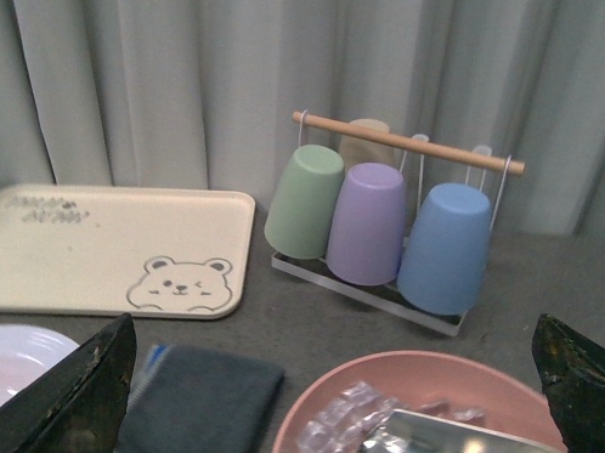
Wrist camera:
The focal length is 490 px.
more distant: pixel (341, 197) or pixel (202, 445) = pixel (341, 197)
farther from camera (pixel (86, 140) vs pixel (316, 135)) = pixel (86, 140)
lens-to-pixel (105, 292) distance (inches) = 21
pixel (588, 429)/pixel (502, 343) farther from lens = pixel (502, 343)
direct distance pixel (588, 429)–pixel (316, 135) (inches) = 20
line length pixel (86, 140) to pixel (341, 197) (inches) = 16
